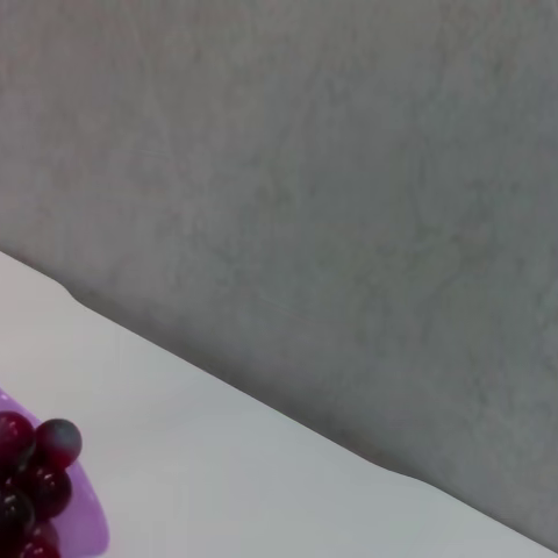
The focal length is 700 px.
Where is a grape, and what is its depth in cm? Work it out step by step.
Position in the image: (57, 436)
Endpoints: (59, 419), (59, 467)
Size in the image = 467 - 419 = 48 px
True size ≈ 1.7 cm
Depth = focal length * true size / size in the image = 700 * 1.7 / 48 = 24.8 cm
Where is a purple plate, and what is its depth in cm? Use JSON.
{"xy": [80, 526], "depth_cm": 26.0}
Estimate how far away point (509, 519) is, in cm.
57.8
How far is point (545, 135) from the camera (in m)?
0.55
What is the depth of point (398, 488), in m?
0.56
